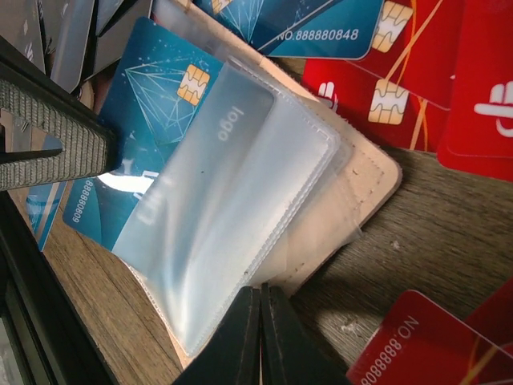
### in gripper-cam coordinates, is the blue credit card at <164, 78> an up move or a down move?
up

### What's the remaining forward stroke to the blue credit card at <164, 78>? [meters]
0.037 meters

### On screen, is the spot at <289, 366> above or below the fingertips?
below

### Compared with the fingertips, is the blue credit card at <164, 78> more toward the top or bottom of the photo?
top

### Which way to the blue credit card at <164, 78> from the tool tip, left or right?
left

